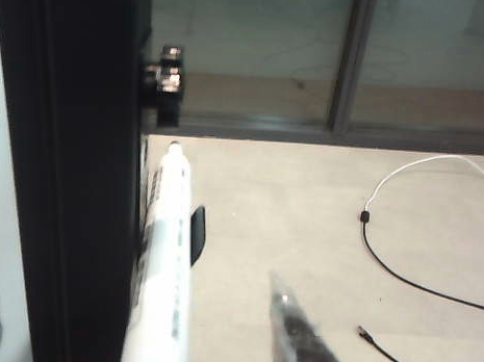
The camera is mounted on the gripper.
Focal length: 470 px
If a printer prints this photo starting from its bottom edge, which of the black bracket at (x=168, y=85) or the white pen at (x=168, y=279) gets printed first?

the white pen

If an object at the centre and the black bracket at (x=168, y=85) were listed from right to left, would the black bracket at (x=168, y=85) be listed before or after the centre object?

after

